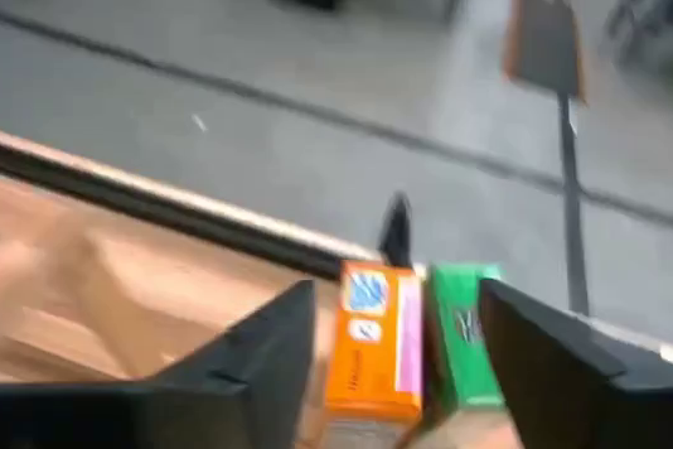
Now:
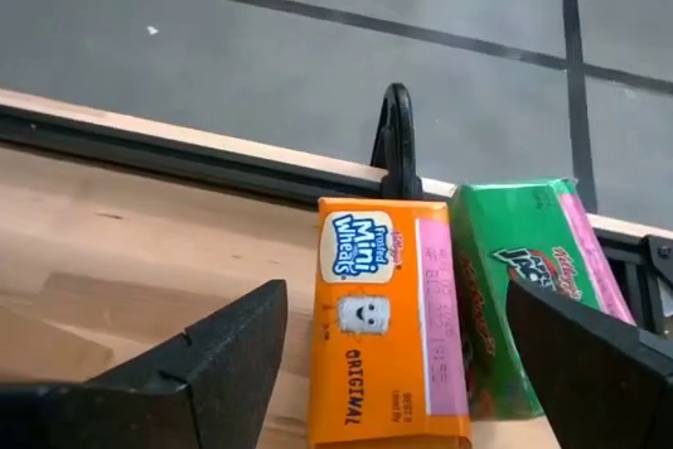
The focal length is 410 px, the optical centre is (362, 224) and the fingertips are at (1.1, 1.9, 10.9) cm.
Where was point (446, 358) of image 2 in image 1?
[411, 360]
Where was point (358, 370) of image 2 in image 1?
[358, 361]
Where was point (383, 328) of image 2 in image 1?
[375, 340]
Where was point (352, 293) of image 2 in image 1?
[359, 318]
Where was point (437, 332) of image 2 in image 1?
[407, 345]
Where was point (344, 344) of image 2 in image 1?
[351, 346]
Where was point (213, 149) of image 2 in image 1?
[256, 225]
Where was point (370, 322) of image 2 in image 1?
[368, 336]
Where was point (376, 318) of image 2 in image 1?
[372, 334]
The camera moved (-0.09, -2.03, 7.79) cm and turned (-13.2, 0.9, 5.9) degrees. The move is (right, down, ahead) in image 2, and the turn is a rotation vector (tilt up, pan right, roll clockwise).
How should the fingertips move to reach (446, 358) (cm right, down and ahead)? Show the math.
Same point in image 1: (411, 360)
Lens distortion: small
With the camera's turn undone = (411, 360) rotated by (13.2, -0.9, -5.9) degrees = (411, 256)
Shift in y = 256 - 358 = -102 px
Pixels from centre = 256 - 224 = 32 px
Depth = (focal length * move down - pixels from centre * move ahead) / shift = (410 * (-2.03) - 32 * 7.79) / (-102) = (-832.3 - 249.28) / (-102) = -1081.58 / (-102) = 10.6 cm
Right of the camera = (x - centre x) * depth / focal length = (446 - 362) * 10.6 / 410 = 2.2 cm
Down from the camera = (y - centre y) * depth / focal length = (358 - 224) * 10.6 / 410 = 3.5 cm
Offset = (right, down, depth) - fingertips = (2.2, 3.5, 10.6) - (1.1, 1.9, 10.9) = (1.1, 1.6, -0.3) cm
Between the fingers? maybe
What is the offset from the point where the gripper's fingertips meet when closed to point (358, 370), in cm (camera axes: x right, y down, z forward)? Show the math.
Same point in image 1: (358, 361)
Lens distortion: small
With the camera's turn undone = (358, 361) rotated by (13.2, -0.9, -5.9) degrees = (361, 262)
Shift in y = 262 - 370 = -108 px
Pixels from centre = 262 - 224 = 38 px
Depth = (focal length * move down - pixels from centre * move ahead) / shift = (410 * (-2.03) - 38 * 7.79) / (-108) = (-832.3 - 296.02) / (-108) = -1128.32 / (-108) = 10.4 cm
Right of the camera = (x - centre x) * depth / focal length = (358 - 362) * 10.4 / 410 = -0.1 cm
Down from the camera = (y - centre y) * depth / focal length = (370 - 224) * 10.4 / 410 = 3.7 cm
Offset = (right, down, depth) - fingertips = (-0.1, 3.7, 10.4) - (1.1, 1.9, 10.9) = (-1.2, 1.8, -0.5) cm
Between the fingers? maybe
